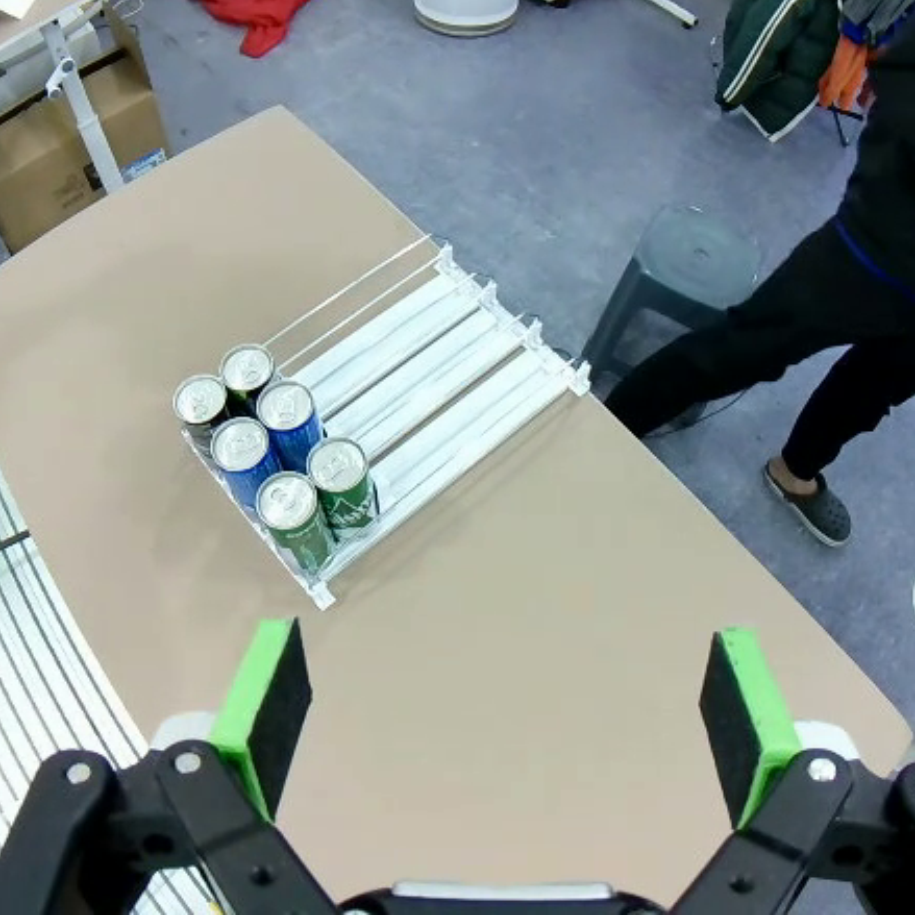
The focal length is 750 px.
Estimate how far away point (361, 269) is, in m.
0.89
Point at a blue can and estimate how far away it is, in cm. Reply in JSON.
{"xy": [240, 447], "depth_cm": 62.2}
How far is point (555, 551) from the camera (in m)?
0.74
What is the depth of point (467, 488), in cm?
76.9
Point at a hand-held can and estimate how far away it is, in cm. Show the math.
Pixel: (288, 499)
Opposite edges: (273, 535), (322, 511)
Apparent size = sqrt((322 - 273)^2 + (535 - 511)^2) = 55 px
Physical size: about 4.6 cm
Depth = focal length * physical size / apparent size = 750 * 4.6 / 55 = 62.7 cm
